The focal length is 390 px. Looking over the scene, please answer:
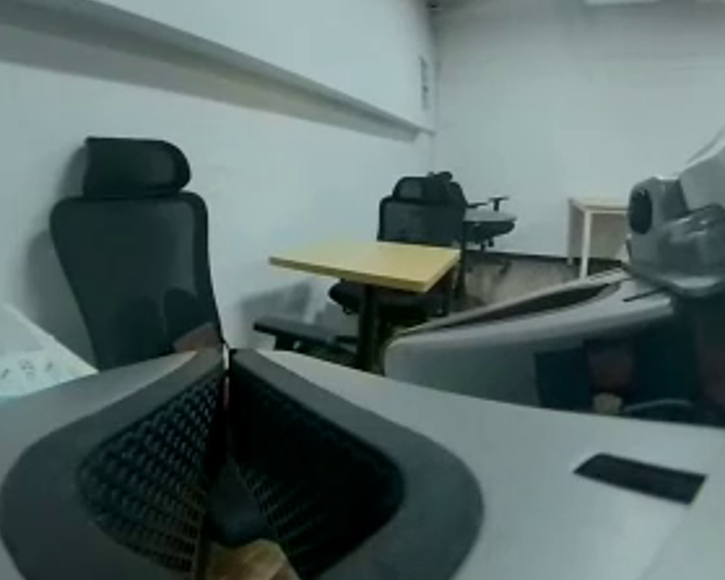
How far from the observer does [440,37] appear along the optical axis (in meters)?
4.48

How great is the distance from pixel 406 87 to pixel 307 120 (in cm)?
176.5

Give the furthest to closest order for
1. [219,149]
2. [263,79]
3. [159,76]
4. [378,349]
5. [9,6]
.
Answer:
[378,349] → [263,79] → [219,149] → [159,76] → [9,6]

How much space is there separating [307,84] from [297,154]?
36.8 centimetres

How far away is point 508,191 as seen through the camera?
15.983 ft

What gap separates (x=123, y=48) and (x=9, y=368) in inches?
36.99

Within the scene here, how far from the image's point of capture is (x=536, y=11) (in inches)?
162.05

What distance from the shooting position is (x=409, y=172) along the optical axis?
13.954 ft

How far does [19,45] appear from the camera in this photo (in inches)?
21.29

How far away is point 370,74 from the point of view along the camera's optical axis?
2.40 meters

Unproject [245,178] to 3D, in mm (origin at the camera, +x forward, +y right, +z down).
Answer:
(1525, -469, -448)

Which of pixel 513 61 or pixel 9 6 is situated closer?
pixel 9 6

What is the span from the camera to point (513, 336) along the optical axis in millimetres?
132

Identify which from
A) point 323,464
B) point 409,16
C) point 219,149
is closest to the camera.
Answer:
point 323,464

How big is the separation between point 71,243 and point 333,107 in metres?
1.91

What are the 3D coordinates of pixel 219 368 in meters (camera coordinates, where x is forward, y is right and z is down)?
(0.108, -0.038, 0.023)

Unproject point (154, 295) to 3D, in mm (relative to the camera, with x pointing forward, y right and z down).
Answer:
(987, -549, 41)

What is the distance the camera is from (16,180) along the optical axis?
650 mm

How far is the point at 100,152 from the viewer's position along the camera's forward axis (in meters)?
0.78

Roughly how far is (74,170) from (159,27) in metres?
0.48

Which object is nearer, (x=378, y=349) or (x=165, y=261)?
(x=165, y=261)

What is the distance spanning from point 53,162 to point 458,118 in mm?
4837

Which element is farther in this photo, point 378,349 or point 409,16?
point 409,16
